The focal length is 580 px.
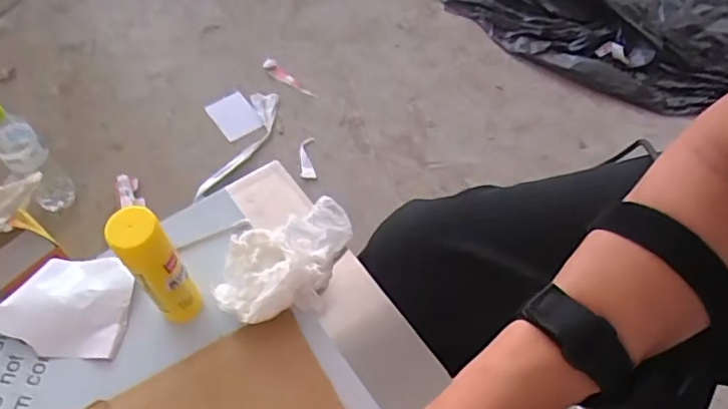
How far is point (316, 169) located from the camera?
3.520ft

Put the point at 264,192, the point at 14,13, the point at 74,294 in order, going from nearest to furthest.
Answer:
the point at 74,294
the point at 264,192
the point at 14,13

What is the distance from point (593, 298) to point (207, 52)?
114.7 centimetres

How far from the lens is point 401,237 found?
43.1 centimetres

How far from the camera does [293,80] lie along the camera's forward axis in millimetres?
1178

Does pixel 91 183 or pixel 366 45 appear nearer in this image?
pixel 91 183

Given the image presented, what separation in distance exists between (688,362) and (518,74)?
37.79 inches

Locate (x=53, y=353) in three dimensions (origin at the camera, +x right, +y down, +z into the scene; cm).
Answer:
(-21.7, 10.4, 40.1)

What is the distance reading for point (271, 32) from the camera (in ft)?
4.406

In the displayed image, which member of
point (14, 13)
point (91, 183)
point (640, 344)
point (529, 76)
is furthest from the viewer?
point (14, 13)

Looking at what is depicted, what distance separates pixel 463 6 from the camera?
4.188 ft

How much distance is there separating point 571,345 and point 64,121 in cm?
107.1

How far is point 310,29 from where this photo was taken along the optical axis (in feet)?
4.354

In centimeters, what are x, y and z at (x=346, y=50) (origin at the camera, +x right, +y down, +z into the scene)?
(-3.7, -32.6, 121.9)

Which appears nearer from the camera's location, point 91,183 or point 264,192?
point 264,192

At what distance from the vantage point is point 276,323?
406 millimetres

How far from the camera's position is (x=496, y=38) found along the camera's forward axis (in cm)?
123.4

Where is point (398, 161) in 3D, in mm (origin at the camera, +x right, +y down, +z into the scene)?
(64, -79, 1071)

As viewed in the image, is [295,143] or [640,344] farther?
[295,143]

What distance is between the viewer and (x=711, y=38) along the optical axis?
1174 millimetres

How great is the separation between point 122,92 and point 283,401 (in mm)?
954

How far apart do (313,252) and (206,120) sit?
0.814 metres

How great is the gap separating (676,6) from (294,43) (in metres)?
0.842
